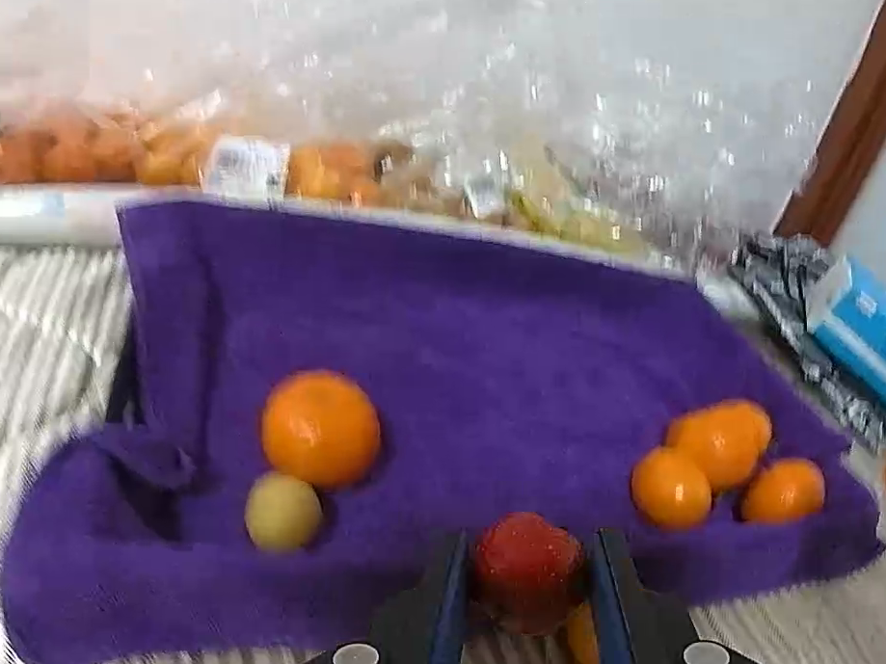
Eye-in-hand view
> For someone facing the camera, would it be right to tell them the large orange at (320, 427) is on their right compared to the small red strawberry at (528, 567)?
yes
> Which direction should the small red strawberry at (528, 567) be pushed, toward the camera or away from the camera, so it ends up the same distance from the lens as the large orange at (320, 427)?
away from the camera
> With only leftward moves allowed in the camera's view, which of the small red strawberry at (528, 567) or the large orange at (320, 427) should be moved to close the gap between them?
the small red strawberry
> Does reaching the large orange at (320, 427) with the camera take a longer move than reaching the small red strawberry at (528, 567)?
yes
